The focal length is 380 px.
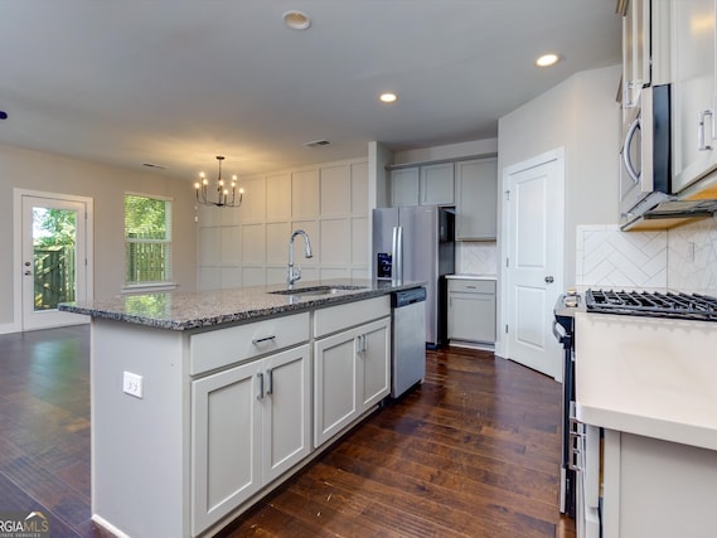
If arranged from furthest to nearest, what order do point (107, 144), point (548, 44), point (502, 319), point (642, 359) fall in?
point (107, 144)
point (502, 319)
point (548, 44)
point (642, 359)

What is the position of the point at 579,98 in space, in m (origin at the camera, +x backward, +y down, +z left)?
(-3.13, -1.45, -1.88)

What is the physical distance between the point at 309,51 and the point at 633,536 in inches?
124

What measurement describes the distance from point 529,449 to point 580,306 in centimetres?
106

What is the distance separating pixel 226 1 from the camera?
2289 millimetres

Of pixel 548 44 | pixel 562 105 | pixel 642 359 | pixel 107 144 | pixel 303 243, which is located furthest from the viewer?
pixel 303 243

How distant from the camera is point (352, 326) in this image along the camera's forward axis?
91.4 inches

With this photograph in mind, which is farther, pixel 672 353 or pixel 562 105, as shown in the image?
pixel 562 105

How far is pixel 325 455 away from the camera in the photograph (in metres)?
2.15

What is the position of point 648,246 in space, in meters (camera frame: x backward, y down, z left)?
(-2.65, -0.16, -2.11)

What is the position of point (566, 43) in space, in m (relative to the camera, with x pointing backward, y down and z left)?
(-2.69, -1.65, -1.52)

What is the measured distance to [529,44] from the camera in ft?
8.93

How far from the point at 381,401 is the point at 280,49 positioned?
2711 mm

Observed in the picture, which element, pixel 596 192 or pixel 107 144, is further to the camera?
pixel 107 144

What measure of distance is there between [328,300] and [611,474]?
5.10 feet

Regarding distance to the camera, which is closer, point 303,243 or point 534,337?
point 534,337

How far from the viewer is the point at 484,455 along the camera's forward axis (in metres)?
2.11

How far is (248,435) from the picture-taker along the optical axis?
158 centimetres

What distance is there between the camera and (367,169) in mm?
5800

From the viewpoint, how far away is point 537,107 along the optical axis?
11.8 feet

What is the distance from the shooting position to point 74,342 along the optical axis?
499cm

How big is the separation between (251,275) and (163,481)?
6017 mm

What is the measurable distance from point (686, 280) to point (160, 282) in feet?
25.3
